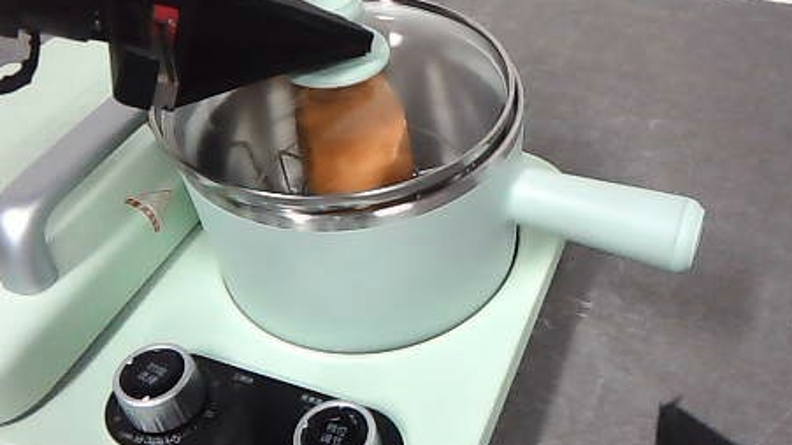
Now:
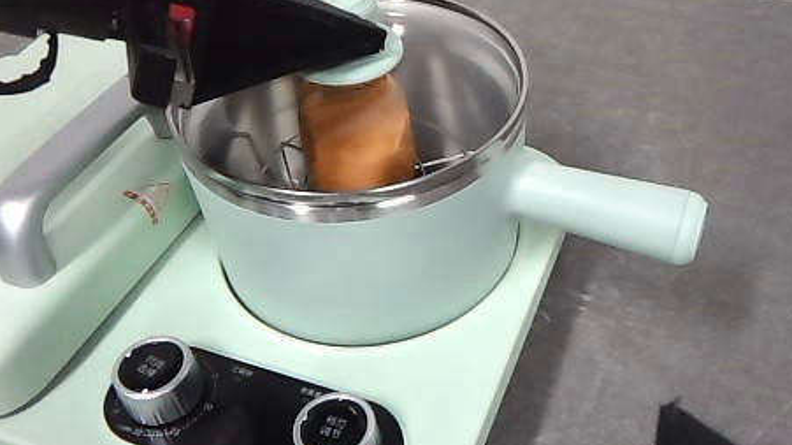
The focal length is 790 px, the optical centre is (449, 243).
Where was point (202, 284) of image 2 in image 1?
[203, 291]
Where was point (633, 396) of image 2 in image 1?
[633, 403]
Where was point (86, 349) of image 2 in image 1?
[87, 356]
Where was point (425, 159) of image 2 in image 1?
[423, 167]
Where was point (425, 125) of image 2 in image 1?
[425, 134]
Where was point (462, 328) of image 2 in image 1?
[462, 335]
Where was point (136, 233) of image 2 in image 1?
[137, 240]
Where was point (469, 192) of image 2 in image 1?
[467, 200]
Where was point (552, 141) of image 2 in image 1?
[553, 148]
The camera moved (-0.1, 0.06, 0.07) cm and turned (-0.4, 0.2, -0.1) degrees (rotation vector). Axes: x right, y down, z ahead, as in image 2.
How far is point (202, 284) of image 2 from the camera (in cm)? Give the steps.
In image 1: (203, 291)
Lens distortion: small
Corrected for the turn = (203, 291) rotated by (0.4, -0.2, 0.1) degrees = (200, 285)
Disparity in x = 200 - 202 = -2 px, too small to triangulate
Depth ≈ 39.4 cm
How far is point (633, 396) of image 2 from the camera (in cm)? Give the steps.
In image 1: (633, 403)
Lens distortion: small
Corrected for the turn = (633, 403) rotated by (0.4, -0.2, 0.1) degrees = (630, 397)
Disparity in x = 630 - 633 = -3 px, too small to triangulate
Depth ≈ 40.4 cm
